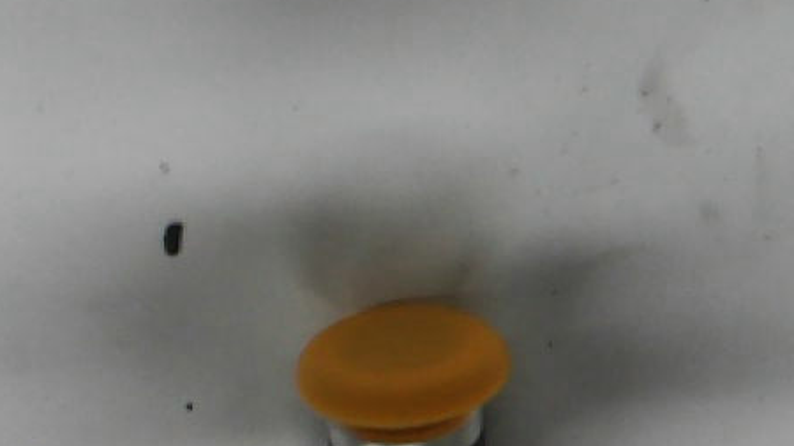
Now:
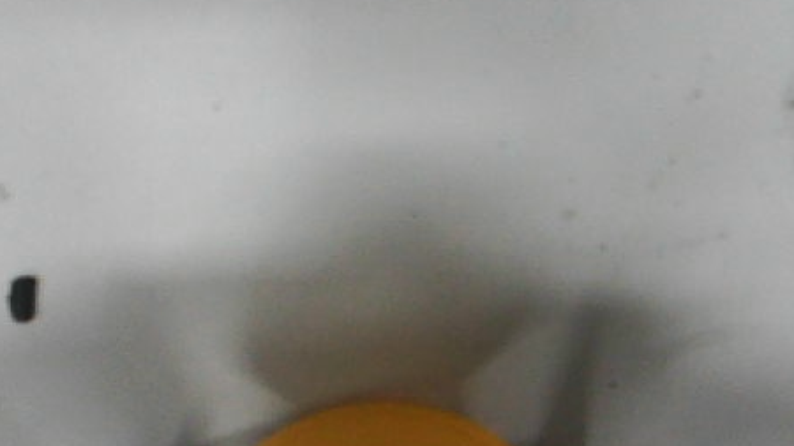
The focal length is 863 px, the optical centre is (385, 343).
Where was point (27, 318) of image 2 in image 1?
[175, 252]
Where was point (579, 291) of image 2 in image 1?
[525, 224]
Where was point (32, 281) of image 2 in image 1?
[179, 227]
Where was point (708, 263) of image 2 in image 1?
[607, 202]
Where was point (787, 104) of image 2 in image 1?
[641, 93]
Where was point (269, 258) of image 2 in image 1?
[326, 207]
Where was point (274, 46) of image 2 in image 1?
[328, 72]
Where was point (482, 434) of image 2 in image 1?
[466, 313]
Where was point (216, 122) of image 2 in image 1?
[294, 120]
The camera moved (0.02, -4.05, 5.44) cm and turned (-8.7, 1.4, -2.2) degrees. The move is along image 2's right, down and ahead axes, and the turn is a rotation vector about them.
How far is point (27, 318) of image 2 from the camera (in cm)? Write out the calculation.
Same point in image 1: (175, 252)
Lens distortion: small
With the camera's turn undone = (175, 252) rotated by (8.7, -1.4, 2.2) degrees = (152, 106)
Disparity in y = 106 − 318 = -212 px
Pixels from centre = 106 − 343 = -237 px
Depth = (focal length × move down − pixels from centre × move ahead) ÷ disparity = (863 × (-4.05) − (-237) × 5.44) ÷ (-212) = (-3495.15 − (-1289.28)) ÷ (-212) = -2205.87 ÷ (-212) = 10.4 cm
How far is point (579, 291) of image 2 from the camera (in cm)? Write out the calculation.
Same point in image 1: (525, 224)
Lens distortion: small
With the camera's turn undone = (525, 224) rotated by (8.7, -1.4, 2.2) degrees = (515, 93)
Disparity in y = 93 − 291 = -198 px
Pixels from centre = 93 − 343 = -250 px
Depth = (focal length × move down − pixels from centre × move ahead) ÷ disparity = (863 × (-4.05) − (-250) × 5.44) ÷ (-198) = (-3495.15 − (-1360)) ÷ (-198) = -2135.15 ÷ (-198) = 10.8 cm
